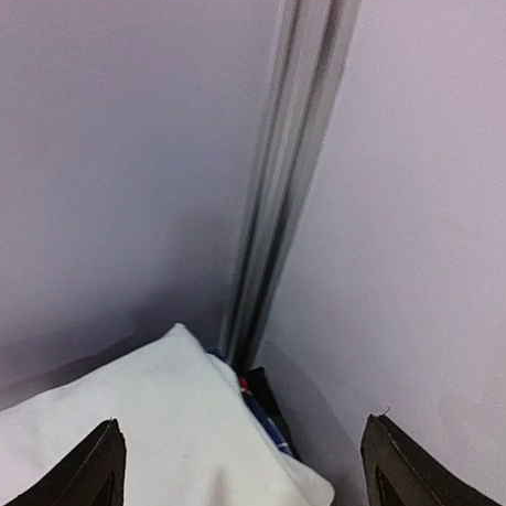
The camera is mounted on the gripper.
Does the white cloth @ 202,455 lie closer than 9 centimetres to the tips of the claw? Return a boolean.
False
